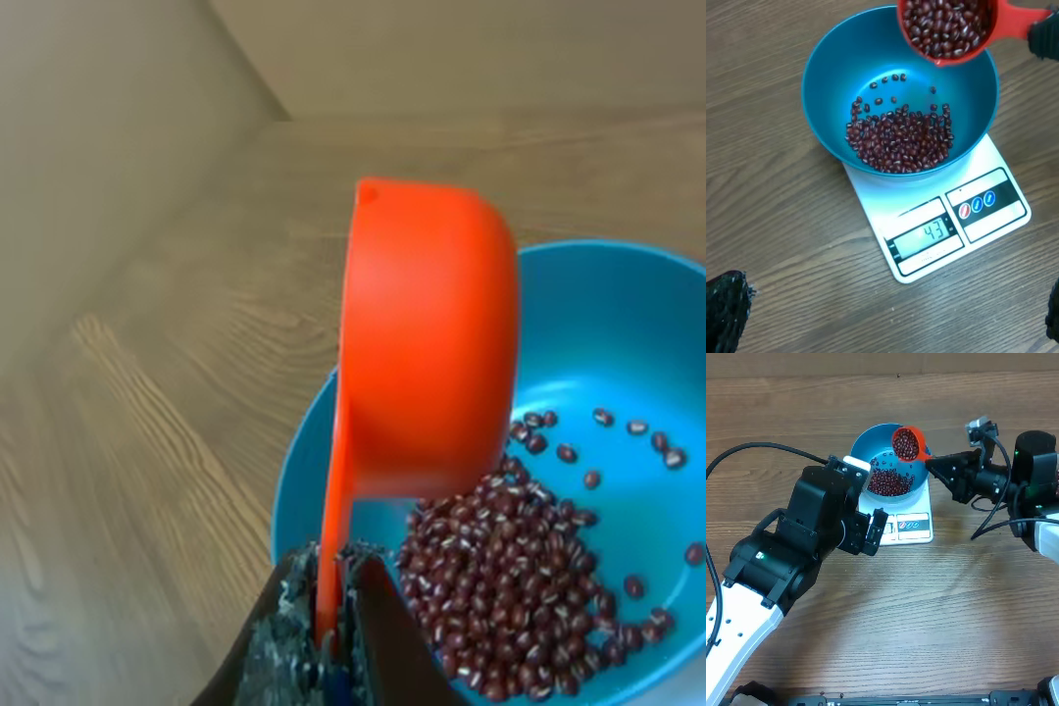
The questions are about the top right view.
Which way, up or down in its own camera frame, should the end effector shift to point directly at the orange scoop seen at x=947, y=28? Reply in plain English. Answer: Move up in the image.
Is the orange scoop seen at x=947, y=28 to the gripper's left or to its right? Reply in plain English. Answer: Right, no doubt.
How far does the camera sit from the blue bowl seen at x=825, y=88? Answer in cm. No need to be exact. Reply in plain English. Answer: I'd say 30 cm.
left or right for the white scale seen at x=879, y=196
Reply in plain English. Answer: Left, that's it.
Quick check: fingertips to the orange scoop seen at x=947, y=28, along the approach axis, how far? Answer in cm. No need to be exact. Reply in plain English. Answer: About 14 cm.
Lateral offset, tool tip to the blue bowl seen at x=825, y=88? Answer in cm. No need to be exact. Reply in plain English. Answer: Roughly 7 cm to the left for the blue bowl seen at x=825, y=88.
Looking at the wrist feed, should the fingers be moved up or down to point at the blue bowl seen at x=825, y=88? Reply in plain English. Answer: The gripper should go up.
